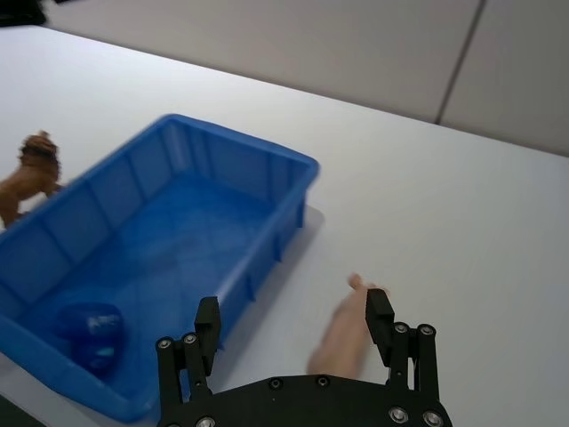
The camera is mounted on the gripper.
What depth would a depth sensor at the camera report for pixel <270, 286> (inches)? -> ~12.4 in.
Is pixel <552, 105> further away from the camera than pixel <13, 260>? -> Yes.
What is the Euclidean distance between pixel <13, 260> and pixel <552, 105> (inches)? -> ~23.0 in.
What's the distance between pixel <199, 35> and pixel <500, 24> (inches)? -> ~17.5 in.
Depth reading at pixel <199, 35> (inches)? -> ~23.3 in.
